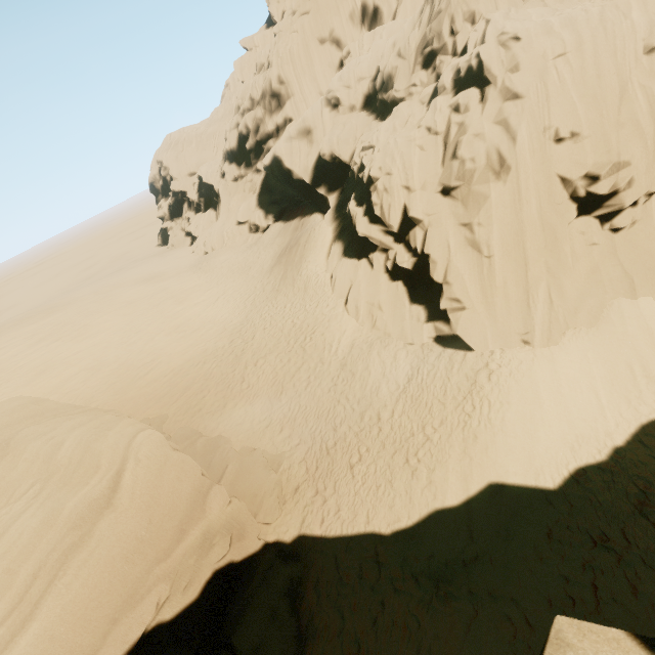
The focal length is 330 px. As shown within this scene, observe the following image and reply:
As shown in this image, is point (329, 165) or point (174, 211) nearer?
point (329, 165)

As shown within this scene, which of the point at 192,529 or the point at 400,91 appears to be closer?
the point at 192,529

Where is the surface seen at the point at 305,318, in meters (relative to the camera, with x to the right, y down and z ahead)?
(-1.25, -0.49, 18.56)

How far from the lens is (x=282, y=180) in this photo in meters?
32.8

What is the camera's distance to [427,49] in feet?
62.3

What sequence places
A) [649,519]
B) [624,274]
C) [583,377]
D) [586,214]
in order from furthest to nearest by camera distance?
[586,214]
[624,274]
[583,377]
[649,519]

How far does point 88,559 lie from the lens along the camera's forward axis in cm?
759

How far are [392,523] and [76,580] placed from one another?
7859 millimetres

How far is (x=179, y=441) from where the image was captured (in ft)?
44.4

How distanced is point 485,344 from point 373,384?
4.48 meters

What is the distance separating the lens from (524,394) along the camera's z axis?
34.3ft

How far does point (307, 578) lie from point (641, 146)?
703 inches

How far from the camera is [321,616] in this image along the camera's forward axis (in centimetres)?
852

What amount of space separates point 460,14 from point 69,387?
28915mm

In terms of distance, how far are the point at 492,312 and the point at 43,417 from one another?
15.8 meters

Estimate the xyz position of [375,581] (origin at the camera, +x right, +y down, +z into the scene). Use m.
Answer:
(1.28, 6.83, 8.79)

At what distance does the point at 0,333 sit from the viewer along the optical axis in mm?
26391

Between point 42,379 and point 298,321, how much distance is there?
14.9 m

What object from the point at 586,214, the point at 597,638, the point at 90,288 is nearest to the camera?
the point at 597,638

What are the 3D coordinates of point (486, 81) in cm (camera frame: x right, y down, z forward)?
(699, -1080, 1438)

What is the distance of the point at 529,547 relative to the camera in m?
8.23

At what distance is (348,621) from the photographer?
8.29 metres

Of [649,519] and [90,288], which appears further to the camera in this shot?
[90,288]
